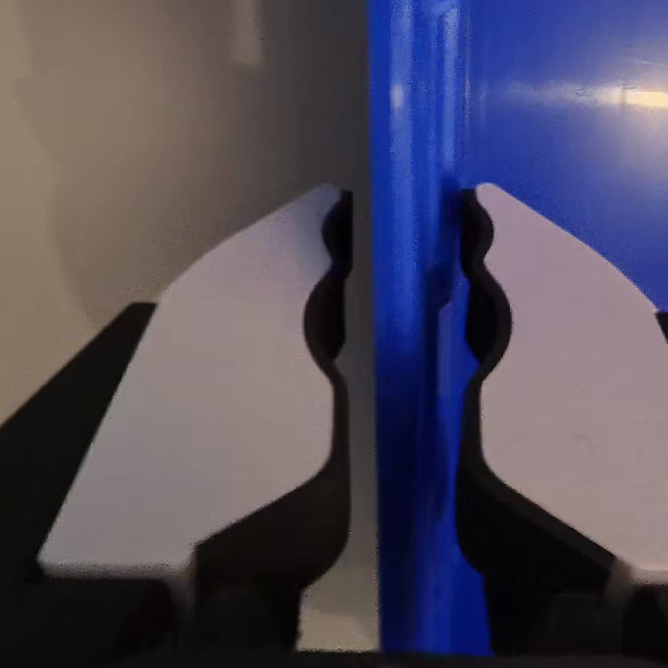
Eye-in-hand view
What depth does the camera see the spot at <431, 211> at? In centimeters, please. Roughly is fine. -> 11
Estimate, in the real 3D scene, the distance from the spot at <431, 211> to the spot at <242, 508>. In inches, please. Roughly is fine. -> 2
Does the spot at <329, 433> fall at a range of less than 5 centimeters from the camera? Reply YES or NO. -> NO.
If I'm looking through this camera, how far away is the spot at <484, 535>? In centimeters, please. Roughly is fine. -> 8
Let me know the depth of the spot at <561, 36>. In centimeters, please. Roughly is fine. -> 15
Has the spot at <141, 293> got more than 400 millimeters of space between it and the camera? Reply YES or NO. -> NO.
